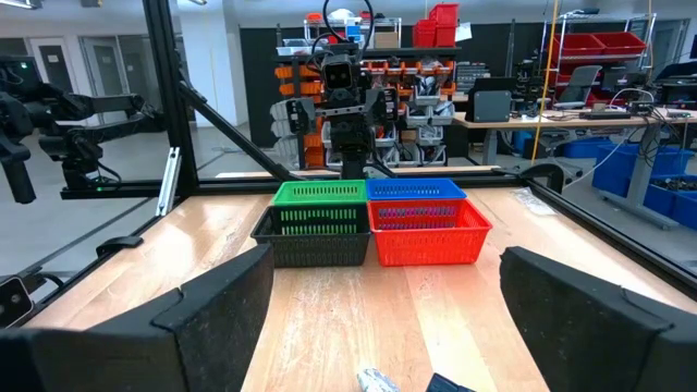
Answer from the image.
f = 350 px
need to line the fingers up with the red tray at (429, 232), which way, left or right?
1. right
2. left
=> 1
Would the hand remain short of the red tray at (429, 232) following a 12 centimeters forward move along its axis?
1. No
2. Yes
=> 2
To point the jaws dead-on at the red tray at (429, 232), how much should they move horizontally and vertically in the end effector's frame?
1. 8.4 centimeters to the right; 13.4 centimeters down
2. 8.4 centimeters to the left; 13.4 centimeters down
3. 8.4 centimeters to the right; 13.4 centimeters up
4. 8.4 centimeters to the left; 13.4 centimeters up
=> 1
